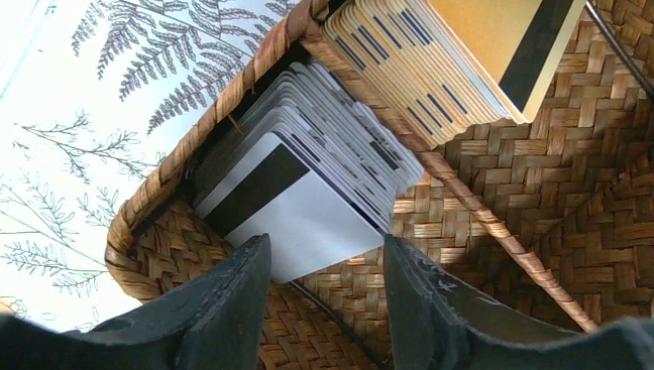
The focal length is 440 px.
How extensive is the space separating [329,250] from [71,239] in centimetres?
13.6

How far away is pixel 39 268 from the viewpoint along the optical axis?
218mm

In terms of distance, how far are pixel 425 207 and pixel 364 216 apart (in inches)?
2.77

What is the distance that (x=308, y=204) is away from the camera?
6.00 inches

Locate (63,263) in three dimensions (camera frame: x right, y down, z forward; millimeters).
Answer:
(-132, 39, 217)

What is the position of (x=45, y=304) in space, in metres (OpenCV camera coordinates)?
(-0.145, 0.062, 0.223)

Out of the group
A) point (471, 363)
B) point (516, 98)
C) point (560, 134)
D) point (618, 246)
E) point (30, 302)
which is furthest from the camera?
point (30, 302)

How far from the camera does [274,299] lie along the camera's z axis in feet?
0.654

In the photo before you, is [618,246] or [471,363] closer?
[471,363]

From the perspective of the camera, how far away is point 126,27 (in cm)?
18.6

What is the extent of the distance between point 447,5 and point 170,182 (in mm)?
103

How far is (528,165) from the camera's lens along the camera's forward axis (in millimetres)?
205

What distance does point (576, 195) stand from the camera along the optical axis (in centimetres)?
21.0

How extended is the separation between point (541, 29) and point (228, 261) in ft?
0.440

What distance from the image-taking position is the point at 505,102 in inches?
5.34

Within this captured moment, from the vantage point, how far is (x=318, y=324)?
8.48 inches

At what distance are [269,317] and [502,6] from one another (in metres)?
0.148

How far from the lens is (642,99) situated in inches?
7.77

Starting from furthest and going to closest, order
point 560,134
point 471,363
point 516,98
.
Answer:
1. point 560,134
2. point 516,98
3. point 471,363

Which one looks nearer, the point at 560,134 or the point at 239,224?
the point at 239,224

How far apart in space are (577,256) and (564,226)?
22mm

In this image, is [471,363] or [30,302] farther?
[30,302]

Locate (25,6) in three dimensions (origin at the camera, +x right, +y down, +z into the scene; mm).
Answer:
(-137, -81, 199)
